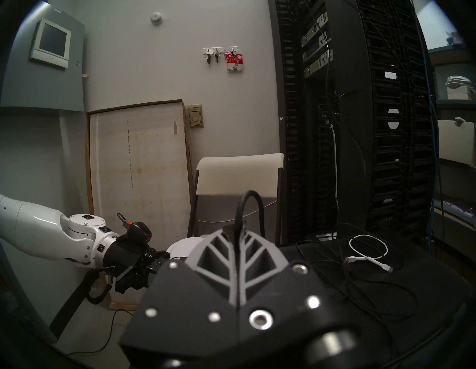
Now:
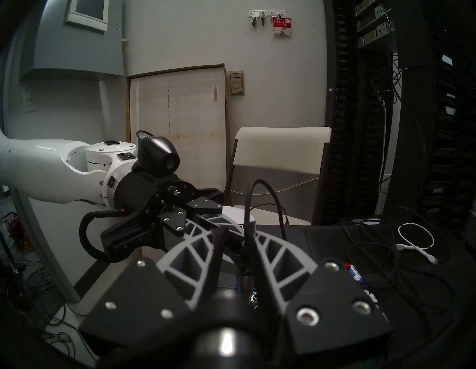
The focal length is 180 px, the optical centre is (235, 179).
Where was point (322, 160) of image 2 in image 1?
[278, 184]
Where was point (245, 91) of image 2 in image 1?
[204, 123]
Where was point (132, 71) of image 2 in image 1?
[92, 107]
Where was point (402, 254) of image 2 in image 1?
[353, 266]
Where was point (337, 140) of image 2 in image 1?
[292, 164]
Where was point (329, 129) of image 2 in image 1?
[282, 154]
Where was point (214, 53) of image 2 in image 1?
[172, 89]
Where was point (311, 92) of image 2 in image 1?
[265, 121]
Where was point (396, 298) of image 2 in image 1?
[351, 310]
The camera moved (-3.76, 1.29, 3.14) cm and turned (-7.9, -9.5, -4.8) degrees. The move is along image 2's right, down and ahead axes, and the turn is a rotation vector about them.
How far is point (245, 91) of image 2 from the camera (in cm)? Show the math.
Same point in image 1: (204, 123)
Lens distortion: small
Corrected for the turn = (204, 123) rotated by (7.9, 9.5, 4.8) degrees = (239, 94)
Shift in x = 239 - 245 = -6 px, too small to triangulate
Depth by eye ~ 106.1 cm
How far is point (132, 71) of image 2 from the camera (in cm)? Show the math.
Same point in image 1: (92, 107)
Lens distortion: too large to triangulate
Depth by eye ~ 105.6 cm
